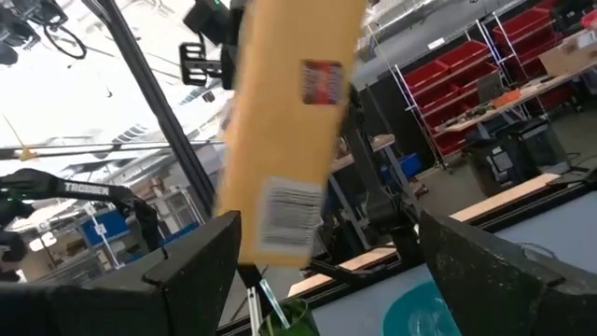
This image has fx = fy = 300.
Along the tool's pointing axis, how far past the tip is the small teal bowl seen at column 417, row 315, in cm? 22.7
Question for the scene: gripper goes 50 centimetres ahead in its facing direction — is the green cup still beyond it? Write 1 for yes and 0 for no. 0
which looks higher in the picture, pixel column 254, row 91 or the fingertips pixel column 254, row 91
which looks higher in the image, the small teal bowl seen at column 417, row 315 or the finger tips the finger tips
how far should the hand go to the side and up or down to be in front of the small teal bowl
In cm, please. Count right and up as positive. 15.5, -28.7
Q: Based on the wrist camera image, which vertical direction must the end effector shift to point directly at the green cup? down
